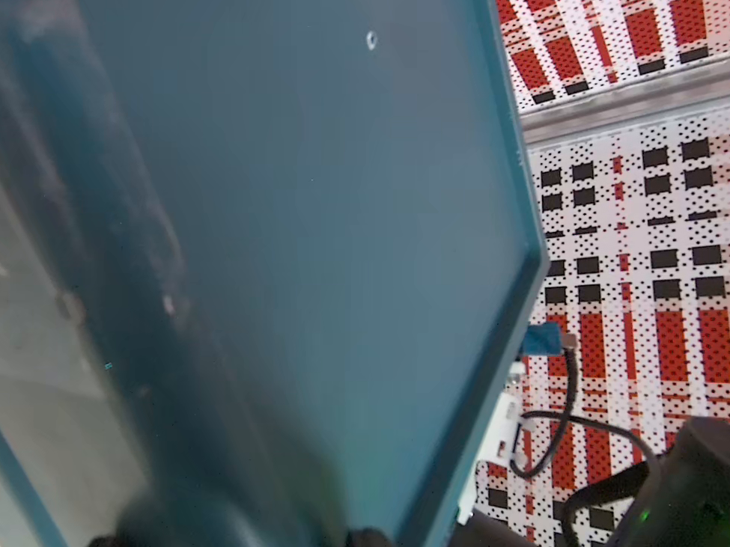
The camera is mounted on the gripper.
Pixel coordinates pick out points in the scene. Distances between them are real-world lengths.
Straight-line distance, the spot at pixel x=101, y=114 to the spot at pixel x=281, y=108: 4.4 centimeters.
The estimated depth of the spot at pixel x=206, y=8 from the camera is 7.9 centimeters.
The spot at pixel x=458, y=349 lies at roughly 17.2 centimeters from the camera.
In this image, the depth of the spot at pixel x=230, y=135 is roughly 8.3 centimeters.
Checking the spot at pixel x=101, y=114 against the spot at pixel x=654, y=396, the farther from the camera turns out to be the spot at pixel x=654, y=396.
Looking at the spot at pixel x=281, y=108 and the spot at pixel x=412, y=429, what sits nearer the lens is the spot at pixel x=281, y=108.
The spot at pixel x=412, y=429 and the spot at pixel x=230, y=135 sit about 9.1 centimeters from each other.
